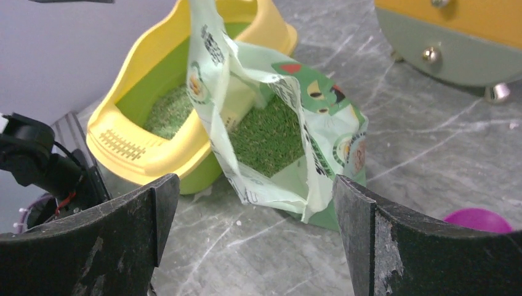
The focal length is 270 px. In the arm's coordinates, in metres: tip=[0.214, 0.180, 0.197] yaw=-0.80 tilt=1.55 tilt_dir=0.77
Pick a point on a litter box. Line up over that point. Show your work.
Litter box: pixel (136, 154)
Going straight down, the gripper lands at: (313, 269)
Gap right in the image ≈ -0.211 m
Gap up in the image ≈ 0.139 m
Image right, in the arm's axes = (cos(yaw), sin(yaw)) = (cos(-0.80), sin(-0.80)) = (0.697, -0.717)
Image up, in the arm's axes = (-sin(yaw), cos(yaw)) = (0.717, 0.697)
Move = gap right × image right + gap up × image up = -0.211 × (0.697, -0.717) + 0.139 × (0.717, 0.697) = (-0.047, 0.248) m
Target = tip + move = (0.214, 0.180) + (-0.047, 0.248) = (0.167, 0.428) m
Distance to move = √((-0.047)² + 0.248²) = 0.252 m
Lined up before the move (within 0.02 m)? 0.252 ≥ 0.02, so no
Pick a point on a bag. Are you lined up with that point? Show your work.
Bag: pixel (223, 61)
Going straight down, the gripper lands at: (313, 269)
Gap right in the image ≈ -0.031 m
Gap up in the image ≈ 0.122 m
Image right, in the arm's axes = (cos(yaw), sin(yaw)) = (cos(-0.80), sin(-0.80)) = (0.697, -0.717)
Image up, in the arm's axes = (-sin(yaw), cos(yaw)) = (0.717, 0.697)
Move = gap right × image right + gap up × image up = -0.031 × (0.697, -0.717) + 0.122 × (0.717, 0.697) = (0.066, 0.107) m
Target = tip + move = (0.214, 0.180) + (0.066, 0.107) = (0.280, 0.287) m
Distance to move = √(0.066² + 0.107²) = 0.126 m
Lined up (within 0.02 m)? 0.126 ≥ 0.02, so no
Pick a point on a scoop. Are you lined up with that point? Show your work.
Scoop: pixel (479, 219)
Going straight down, the gripper lands at: (313, 269)
Gap right in the image ≈ 0.157 m
Gap up in the image ≈ 0.016 m
Image right, in the arm's axes = (cos(yaw), sin(yaw)) = (cos(-0.80), sin(-0.80)) = (0.697, -0.717)
Image up, in the arm's axes = (-sin(yaw), cos(yaw)) = (0.717, 0.697)
Move = gap right × image right + gap up × image up = 0.157 × (0.697, -0.717) + 0.016 × (0.717, 0.697) = (0.121, -0.101) m
Target = tip + move = (0.214, 0.180) + (0.121, -0.101) = (0.335, 0.079) m
Distance to move = √(0.121² + (-0.101)²) = 0.158 m
Lined up (within 0.02 m)? 0.158 ≥ 0.02, so no
